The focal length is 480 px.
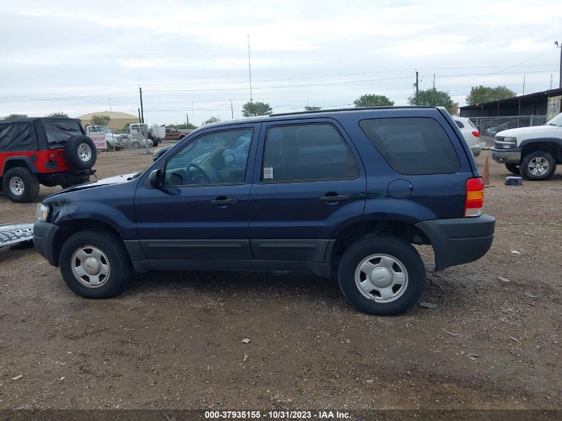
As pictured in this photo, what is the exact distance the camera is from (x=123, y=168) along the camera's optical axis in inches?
784

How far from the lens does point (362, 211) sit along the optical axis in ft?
13.3

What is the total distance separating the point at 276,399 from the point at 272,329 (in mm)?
1008

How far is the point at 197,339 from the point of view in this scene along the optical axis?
3918mm

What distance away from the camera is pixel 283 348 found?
372 cm

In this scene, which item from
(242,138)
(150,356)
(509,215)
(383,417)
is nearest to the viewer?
(383,417)

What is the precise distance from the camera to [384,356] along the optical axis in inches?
140

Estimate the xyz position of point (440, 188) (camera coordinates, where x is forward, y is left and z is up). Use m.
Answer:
(3.97, -1.32, 0.18)

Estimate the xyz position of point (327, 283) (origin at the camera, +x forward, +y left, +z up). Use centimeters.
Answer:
(512, -50, -78)

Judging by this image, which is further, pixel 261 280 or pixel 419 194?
pixel 261 280

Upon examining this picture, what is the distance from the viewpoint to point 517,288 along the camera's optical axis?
4805mm

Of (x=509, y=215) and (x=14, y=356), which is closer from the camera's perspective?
(x=14, y=356)

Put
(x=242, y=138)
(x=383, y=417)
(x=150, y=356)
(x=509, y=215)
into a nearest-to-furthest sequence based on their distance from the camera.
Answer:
(x=383, y=417), (x=150, y=356), (x=242, y=138), (x=509, y=215)

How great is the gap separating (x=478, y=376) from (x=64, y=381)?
286 cm

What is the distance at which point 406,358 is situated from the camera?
3.54m

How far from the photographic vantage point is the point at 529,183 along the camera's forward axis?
11.9 metres

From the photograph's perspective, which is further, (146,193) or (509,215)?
(509,215)

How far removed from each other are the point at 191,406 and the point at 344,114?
8.78 ft

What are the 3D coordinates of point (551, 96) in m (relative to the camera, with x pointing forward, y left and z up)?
(27.23, -15.31, 6.43)

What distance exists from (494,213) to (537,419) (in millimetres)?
6205

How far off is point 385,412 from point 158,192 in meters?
2.79

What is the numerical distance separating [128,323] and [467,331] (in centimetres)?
290

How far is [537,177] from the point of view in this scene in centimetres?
1212
